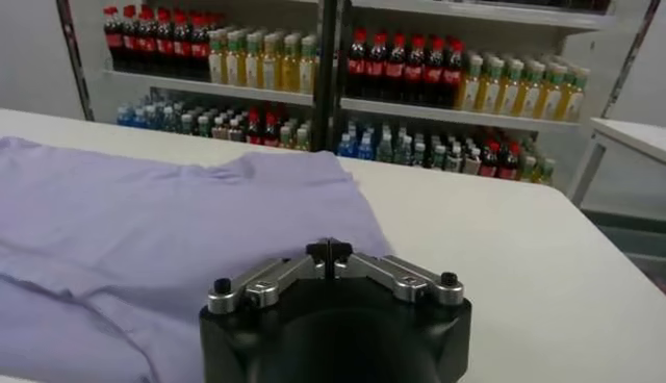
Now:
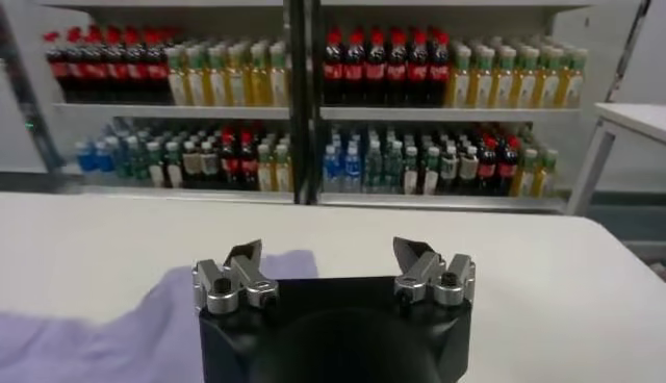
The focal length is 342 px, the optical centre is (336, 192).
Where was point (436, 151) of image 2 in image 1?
[442, 149]
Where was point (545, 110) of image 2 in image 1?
[546, 121]
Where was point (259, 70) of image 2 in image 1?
[290, 58]
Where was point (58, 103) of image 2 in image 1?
[107, 70]
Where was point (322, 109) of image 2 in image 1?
[342, 100]
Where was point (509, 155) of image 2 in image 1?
[510, 160]
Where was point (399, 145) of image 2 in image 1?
[409, 140]
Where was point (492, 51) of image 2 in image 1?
[502, 62]
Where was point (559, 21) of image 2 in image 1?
[568, 43]
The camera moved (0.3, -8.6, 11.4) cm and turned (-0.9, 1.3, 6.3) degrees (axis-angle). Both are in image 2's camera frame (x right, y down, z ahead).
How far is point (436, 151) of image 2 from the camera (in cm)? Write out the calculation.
Match in image 1: (442, 149)
Lens distortion: small
With the camera's turn undone = (442, 149) rotated by (0.9, -1.3, -6.3) degrees = (428, 133)
Shift in y = 133 - 151 = -18 px
Pixels from centre = 133 - 192 = -59 px
Depth = (focal length * move down - pixels from centre * move ahead) / shift = (342 * (-8.6) - (-59) * 11.4) / (-18) = (-2941.2 - (-672.6)) / (-18) = -2268.6 / (-18) = 126.0 cm
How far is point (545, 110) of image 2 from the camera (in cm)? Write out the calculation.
Match in image 1: (546, 121)
Lens distortion: small
With the camera's turn undone = (546, 121) rotated by (0.9, -1.3, -6.3) degrees = (527, 94)
Shift in x = 527 - 545 = -18 px
Pixels from centre = 527 - 336 = 191 px
Depth = (focal length * move right - pixels from centre * move ahead) / shift = (342 * 0.3 - 191 * 11.4) / (-18) = (102.6 - 2177.4) / (-18) = -2074.8 / (-18) = 115.3 cm
